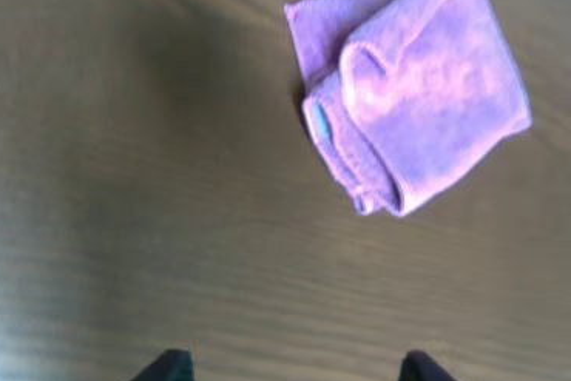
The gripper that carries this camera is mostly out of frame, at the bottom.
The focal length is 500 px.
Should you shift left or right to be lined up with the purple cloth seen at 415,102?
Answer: right
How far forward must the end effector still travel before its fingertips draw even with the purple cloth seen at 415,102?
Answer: 20 cm
